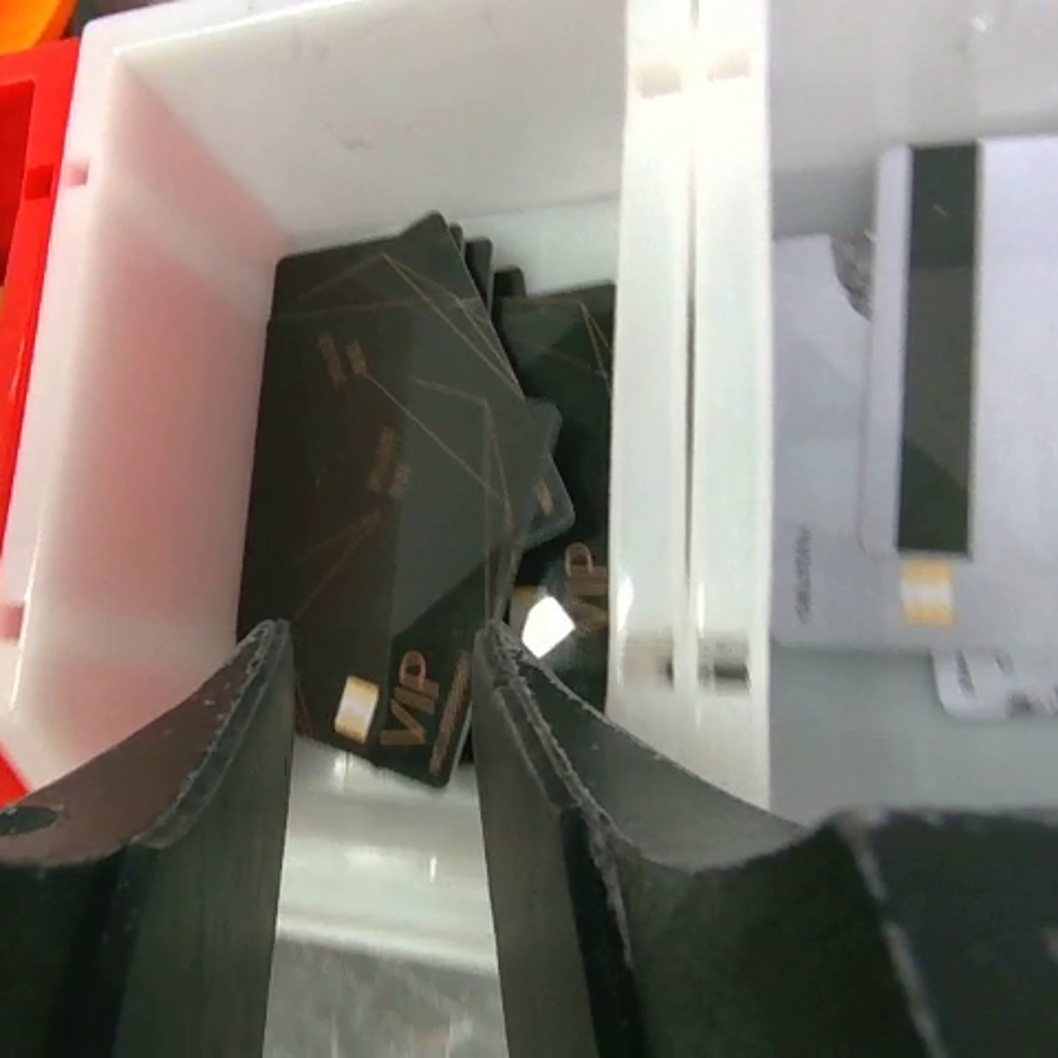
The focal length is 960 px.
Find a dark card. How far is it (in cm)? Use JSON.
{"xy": [406, 439], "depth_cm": 21.9}
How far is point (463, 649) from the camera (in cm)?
20.4
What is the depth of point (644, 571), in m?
0.132
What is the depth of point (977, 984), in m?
0.030
